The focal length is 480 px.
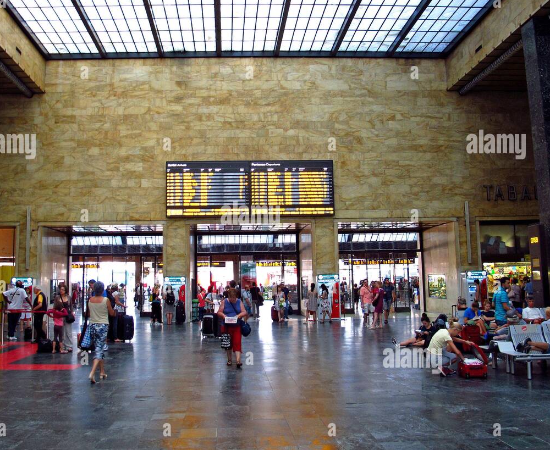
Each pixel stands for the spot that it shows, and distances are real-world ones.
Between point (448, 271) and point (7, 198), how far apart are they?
1889 centimetres

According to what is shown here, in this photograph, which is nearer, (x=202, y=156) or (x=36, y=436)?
(x=36, y=436)

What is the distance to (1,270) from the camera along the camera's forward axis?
1921cm

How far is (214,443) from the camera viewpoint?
4.69 meters

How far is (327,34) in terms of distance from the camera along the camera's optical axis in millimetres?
20182

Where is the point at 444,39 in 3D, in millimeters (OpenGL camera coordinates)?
(7080, 7744, -20813)

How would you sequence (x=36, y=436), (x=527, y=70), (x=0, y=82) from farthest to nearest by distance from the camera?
(x=0, y=82) → (x=527, y=70) → (x=36, y=436)

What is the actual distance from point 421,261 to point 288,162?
897 centimetres

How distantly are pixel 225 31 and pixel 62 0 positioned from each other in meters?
6.10

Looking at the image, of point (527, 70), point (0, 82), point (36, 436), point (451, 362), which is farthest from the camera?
point (0, 82)

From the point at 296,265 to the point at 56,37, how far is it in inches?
596

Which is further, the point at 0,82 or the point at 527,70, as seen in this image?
the point at 0,82

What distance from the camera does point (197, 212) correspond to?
65.3ft

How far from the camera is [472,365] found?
796cm

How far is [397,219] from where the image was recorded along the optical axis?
20.6 meters

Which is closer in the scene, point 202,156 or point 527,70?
point 527,70

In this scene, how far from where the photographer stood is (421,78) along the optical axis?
21636mm

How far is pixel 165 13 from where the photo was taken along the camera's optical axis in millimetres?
18107

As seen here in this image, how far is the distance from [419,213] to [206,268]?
11812mm

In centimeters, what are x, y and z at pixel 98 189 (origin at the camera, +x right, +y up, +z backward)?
(-738, 146, -1974)

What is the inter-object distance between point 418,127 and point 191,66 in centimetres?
1012

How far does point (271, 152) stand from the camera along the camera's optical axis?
20.5 m

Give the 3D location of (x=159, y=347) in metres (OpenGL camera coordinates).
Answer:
(-2.92, -3.11, -11.95)
